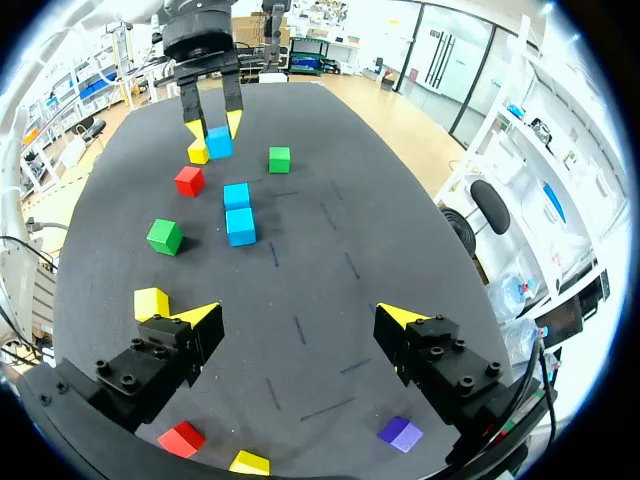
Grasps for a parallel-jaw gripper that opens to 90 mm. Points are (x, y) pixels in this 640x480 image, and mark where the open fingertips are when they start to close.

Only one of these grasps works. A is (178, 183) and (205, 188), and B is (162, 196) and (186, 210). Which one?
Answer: A

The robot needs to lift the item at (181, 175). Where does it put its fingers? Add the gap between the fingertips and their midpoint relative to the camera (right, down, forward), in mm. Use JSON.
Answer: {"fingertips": [[167, 201], [216, 170]], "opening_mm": 88, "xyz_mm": [-167, -70, 270]}

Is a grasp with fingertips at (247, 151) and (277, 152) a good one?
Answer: No

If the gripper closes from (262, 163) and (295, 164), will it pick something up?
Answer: Yes

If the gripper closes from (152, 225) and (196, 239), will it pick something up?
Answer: Yes

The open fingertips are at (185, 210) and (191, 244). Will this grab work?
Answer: No

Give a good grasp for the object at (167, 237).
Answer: [[157, 265], [178, 220]]

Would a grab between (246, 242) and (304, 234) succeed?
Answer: No

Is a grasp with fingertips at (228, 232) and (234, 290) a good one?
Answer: No

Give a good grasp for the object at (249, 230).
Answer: [[221, 234], [263, 228]]

